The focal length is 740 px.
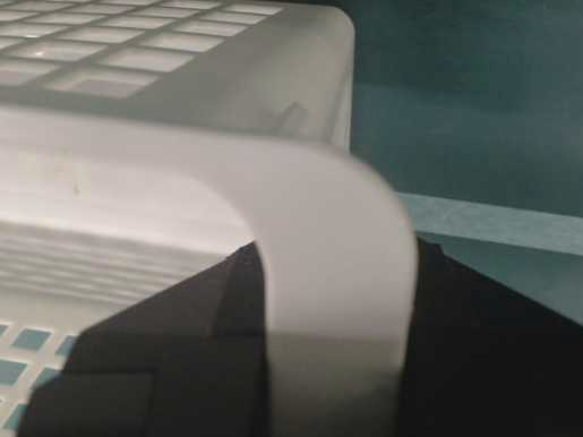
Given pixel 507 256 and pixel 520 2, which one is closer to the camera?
pixel 520 2

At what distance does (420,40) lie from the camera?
18.9 centimetres

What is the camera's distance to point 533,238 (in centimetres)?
20.7

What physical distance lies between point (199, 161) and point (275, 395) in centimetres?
3.4

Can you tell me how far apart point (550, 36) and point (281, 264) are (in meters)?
0.12

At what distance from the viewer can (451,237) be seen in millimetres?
212

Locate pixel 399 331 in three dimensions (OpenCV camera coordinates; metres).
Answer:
(0.014, 0.014, 0.093)

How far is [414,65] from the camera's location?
0.19 meters

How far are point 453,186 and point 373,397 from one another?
118 millimetres

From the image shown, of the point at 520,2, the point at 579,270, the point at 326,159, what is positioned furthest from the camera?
the point at 579,270

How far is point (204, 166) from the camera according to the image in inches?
3.43

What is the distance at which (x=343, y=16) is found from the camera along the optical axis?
185 millimetres

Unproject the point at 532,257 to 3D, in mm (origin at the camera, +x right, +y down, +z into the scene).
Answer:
(69, 11, 210)

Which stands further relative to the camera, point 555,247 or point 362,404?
point 555,247

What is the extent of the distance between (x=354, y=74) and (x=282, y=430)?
11.8 centimetres

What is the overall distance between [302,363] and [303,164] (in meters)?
0.03

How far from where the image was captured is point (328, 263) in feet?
0.30

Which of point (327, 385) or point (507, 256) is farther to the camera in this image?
point (507, 256)

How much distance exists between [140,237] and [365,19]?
97 millimetres

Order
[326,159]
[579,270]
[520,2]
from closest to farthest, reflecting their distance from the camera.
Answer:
1. [326,159]
2. [520,2]
3. [579,270]

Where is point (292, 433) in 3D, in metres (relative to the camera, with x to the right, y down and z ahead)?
(0.000, 0.029, 0.100)

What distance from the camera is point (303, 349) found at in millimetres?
96

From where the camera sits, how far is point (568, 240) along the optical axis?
0.674ft
